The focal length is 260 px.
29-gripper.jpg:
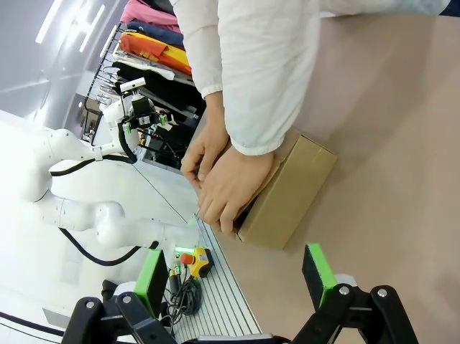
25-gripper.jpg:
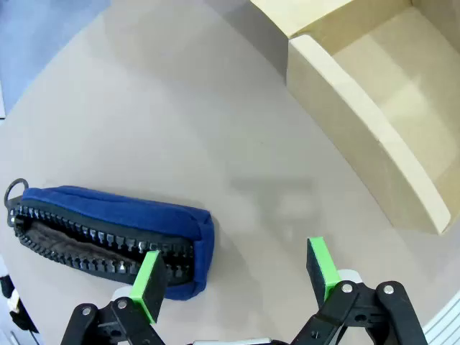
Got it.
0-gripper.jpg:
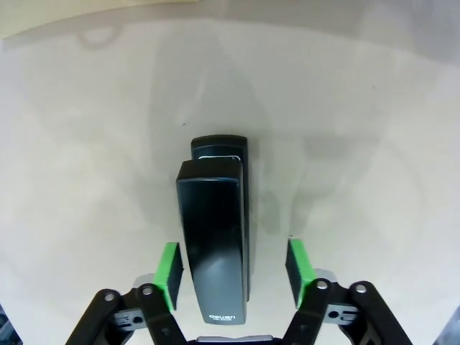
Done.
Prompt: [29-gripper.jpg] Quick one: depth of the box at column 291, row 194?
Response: 378mm.

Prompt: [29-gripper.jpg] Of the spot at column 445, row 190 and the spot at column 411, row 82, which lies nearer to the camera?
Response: The spot at column 445, row 190.

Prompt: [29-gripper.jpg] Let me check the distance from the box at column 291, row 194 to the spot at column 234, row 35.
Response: 234mm.

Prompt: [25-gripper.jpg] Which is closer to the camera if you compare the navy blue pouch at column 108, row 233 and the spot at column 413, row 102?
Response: The navy blue pouch at column 108, row 233.

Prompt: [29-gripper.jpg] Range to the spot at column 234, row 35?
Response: 263mm.

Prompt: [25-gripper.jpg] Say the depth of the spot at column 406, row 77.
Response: 235mm.

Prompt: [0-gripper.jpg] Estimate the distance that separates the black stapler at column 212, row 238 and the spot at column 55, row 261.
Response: 184mm.

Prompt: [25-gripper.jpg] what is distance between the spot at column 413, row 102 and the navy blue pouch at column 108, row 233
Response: 319mm.

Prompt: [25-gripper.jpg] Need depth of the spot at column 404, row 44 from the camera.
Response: 239mm.

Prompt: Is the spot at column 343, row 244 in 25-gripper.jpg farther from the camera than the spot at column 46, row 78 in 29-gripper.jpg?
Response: No.

